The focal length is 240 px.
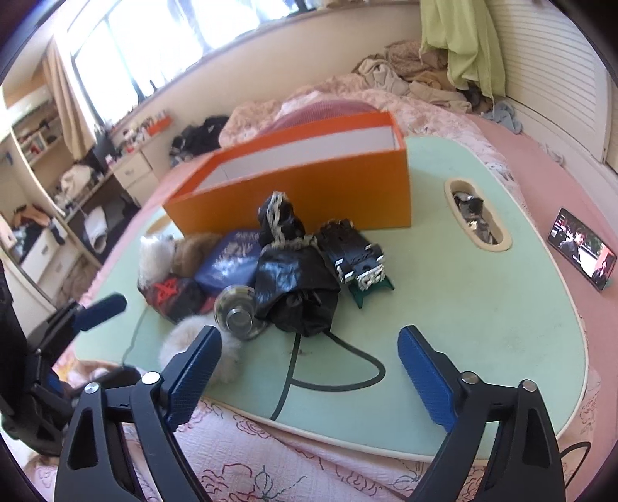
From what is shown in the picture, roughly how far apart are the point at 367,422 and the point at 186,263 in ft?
0.55

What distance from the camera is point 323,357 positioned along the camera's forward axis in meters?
0.12

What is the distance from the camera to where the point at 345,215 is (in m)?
0.17

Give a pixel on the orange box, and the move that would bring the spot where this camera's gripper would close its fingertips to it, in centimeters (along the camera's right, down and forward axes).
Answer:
(301, 185), offset (-0.6, -8.8, 2.4)

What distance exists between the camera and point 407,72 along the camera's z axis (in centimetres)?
69.0

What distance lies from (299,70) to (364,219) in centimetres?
112.5

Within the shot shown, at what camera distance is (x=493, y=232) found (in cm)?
14.0

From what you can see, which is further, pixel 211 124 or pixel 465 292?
pixel 211 124

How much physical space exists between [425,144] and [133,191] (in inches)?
60.09

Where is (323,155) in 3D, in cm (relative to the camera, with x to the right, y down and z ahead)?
(1.6, -11.7, 24.0)

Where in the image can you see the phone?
(583, 249)

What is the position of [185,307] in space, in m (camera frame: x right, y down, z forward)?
(-0.090, 0.032, 0.156)

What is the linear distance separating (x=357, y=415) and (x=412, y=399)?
26 mm

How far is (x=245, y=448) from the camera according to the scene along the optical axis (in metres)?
0.08

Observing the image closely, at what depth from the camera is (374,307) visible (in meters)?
0.13

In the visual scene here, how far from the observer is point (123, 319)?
192mm

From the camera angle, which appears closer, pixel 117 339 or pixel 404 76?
pixel 117 339

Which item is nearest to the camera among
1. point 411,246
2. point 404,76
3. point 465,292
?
point 465,292

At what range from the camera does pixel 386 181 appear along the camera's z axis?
0.455ft
